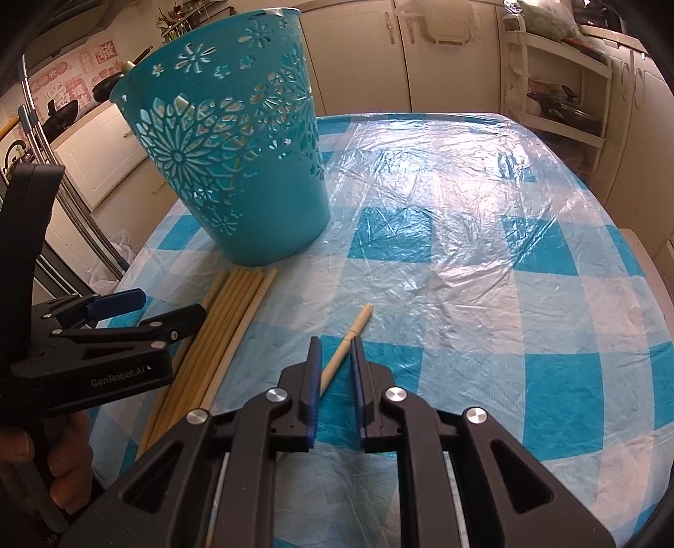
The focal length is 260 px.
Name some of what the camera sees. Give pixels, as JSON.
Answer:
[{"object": "shelf rack", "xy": [560, 84]}, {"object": "single chopstick", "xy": [351, 332]}]

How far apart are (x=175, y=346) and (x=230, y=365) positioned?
0.056 meters

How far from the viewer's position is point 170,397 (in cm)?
12.7

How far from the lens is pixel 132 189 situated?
0.832 metres

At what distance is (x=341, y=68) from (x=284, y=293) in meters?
1.047

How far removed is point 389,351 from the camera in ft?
0.416

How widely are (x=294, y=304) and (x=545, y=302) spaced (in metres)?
0.156

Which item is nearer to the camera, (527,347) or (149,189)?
(527,347)

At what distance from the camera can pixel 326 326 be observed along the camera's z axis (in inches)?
5.65

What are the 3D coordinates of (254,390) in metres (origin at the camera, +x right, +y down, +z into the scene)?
(-0.045, 0.058, 0.126)

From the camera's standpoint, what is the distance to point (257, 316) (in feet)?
0.515

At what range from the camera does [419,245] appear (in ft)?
0.543

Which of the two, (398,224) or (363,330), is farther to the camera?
(398,224)

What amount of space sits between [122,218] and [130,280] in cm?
97.4

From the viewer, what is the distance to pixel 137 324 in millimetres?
176

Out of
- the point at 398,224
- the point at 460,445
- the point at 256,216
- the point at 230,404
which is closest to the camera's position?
the point at 460,445

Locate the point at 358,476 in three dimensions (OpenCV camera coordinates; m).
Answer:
(0.009, 0.085, 0.090)

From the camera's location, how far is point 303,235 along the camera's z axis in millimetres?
179
